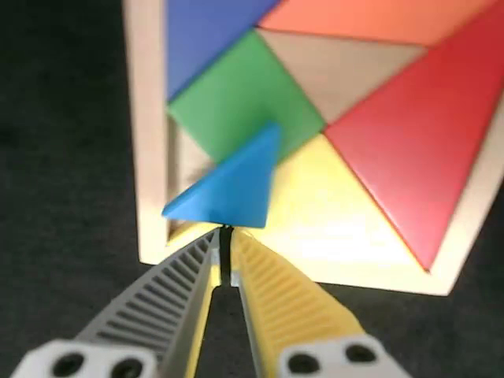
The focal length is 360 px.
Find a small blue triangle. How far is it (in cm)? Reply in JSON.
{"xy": [232, 185], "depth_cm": 11.4}
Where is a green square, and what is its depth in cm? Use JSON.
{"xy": [245, 98], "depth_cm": 11.1}
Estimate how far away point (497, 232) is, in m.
0.133
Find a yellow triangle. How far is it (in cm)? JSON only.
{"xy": [315, 205], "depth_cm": 12.7}
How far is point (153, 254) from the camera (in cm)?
13.9
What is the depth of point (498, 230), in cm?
13.3
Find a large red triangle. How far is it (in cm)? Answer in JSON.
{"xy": [417, 134], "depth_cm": 11.4}
